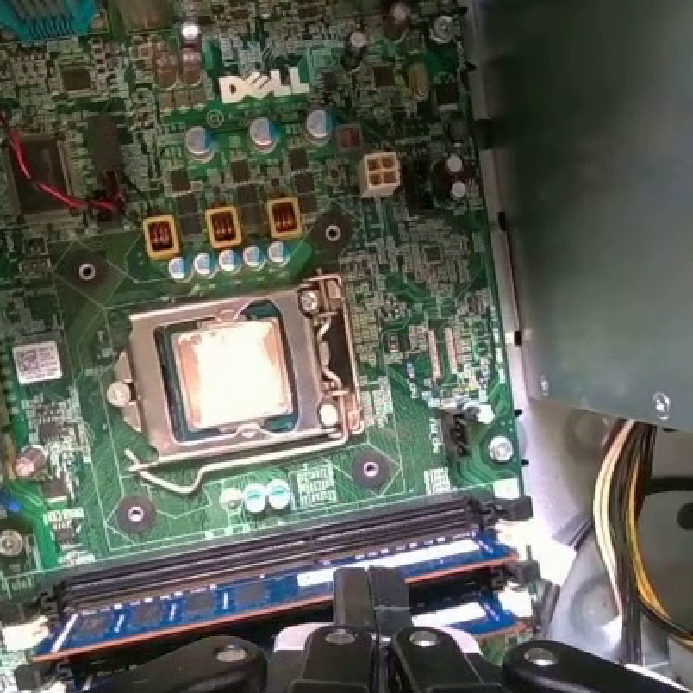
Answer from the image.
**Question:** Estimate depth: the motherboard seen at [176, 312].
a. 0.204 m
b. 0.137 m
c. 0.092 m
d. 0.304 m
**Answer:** a.

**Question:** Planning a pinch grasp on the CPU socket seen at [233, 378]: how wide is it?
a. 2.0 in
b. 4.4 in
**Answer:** a.

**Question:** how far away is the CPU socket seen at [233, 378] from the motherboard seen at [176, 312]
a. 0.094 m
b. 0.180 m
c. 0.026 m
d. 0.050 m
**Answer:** c.

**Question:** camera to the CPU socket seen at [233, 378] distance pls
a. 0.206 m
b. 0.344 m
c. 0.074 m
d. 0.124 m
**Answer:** a.

